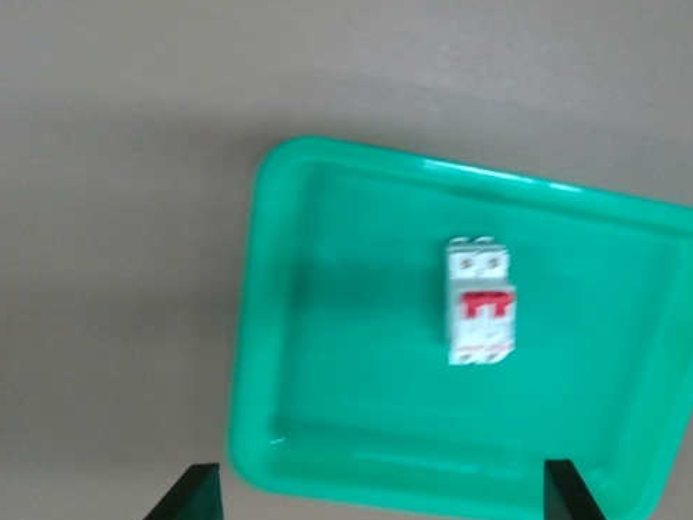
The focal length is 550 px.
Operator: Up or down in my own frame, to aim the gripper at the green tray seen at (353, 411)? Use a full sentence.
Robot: To aim directly at the green tray seen at (353, 411), the end effector must shift, in its own frame, down.
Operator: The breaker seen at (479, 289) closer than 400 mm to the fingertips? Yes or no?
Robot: yes
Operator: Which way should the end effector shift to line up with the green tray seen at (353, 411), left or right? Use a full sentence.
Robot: Measured against the claw, the green tray seen at (353, 411) lies left.
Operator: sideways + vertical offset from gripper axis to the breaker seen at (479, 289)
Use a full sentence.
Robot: In gripper coordinates, pointing the fingers straight at the breaker seen at (479, 289) calls for a shift of 49 mm to the right and 29 mm up.
